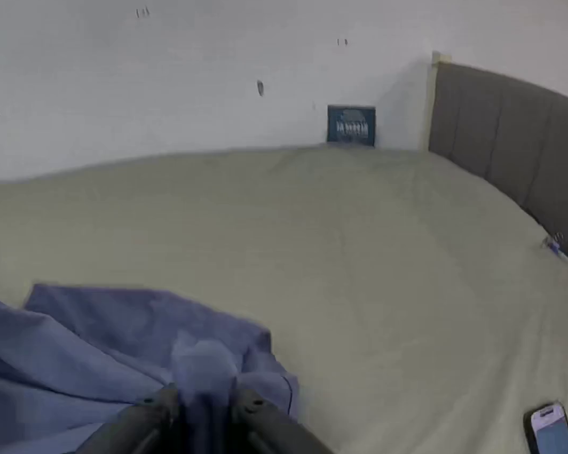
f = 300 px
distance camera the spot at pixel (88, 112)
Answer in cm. 81.3
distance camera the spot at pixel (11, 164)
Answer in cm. 81.4
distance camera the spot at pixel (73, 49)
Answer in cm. 69.6
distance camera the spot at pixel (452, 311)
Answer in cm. 35.6
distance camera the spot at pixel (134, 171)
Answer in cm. 78.5
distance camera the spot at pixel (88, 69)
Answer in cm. 74.6
